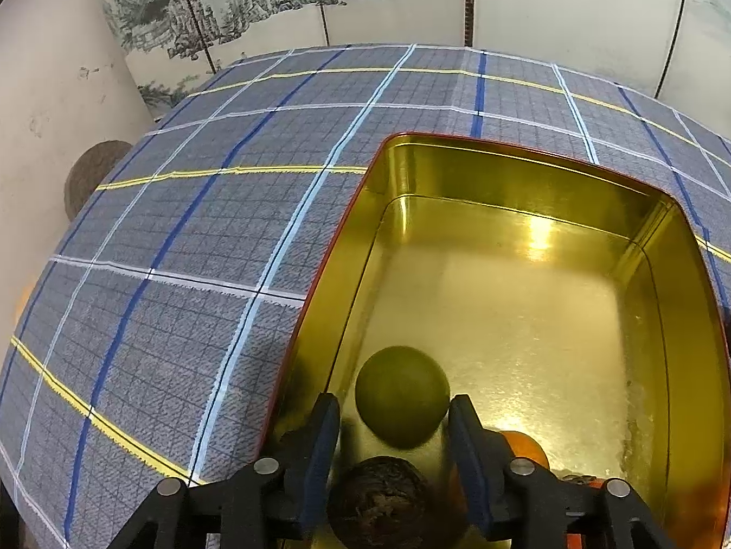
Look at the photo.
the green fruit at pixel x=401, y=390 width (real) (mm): 31
